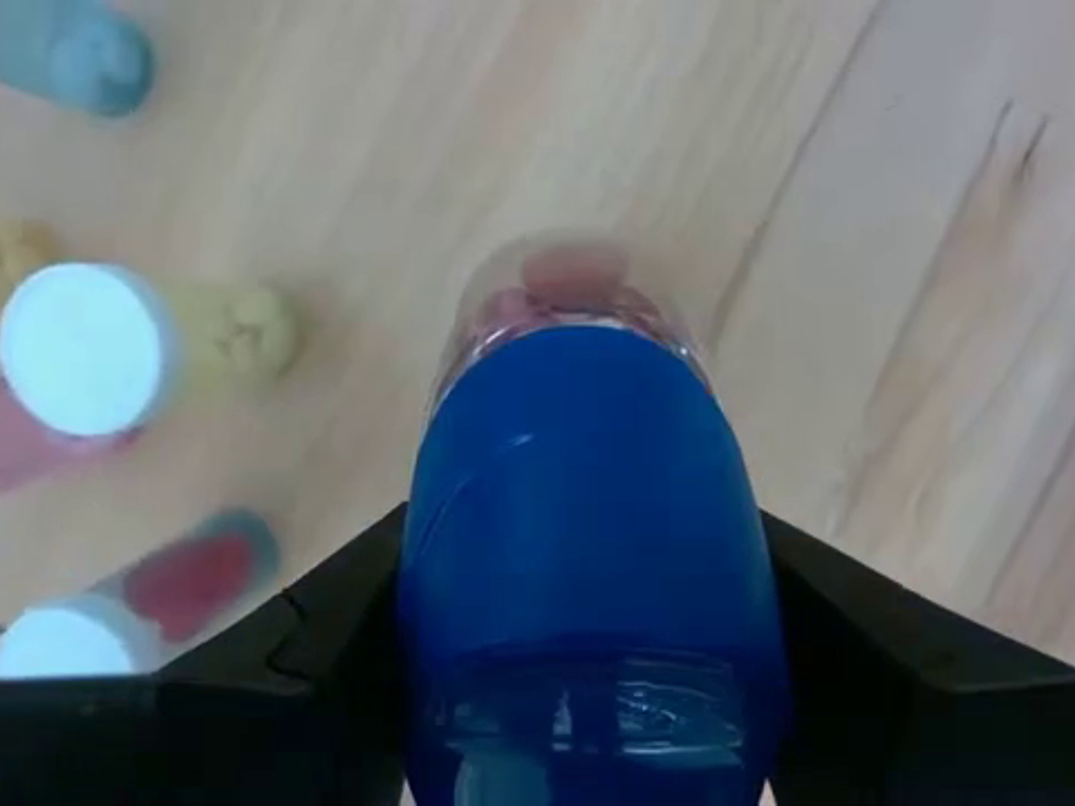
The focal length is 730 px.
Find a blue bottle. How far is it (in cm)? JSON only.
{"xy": [587, 605], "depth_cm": 6.7}
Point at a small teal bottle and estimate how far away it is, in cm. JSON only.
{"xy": [59, 48], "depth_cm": 14.2}
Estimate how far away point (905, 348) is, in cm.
19.8
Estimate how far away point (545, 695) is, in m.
0.067
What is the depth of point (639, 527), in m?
0.072
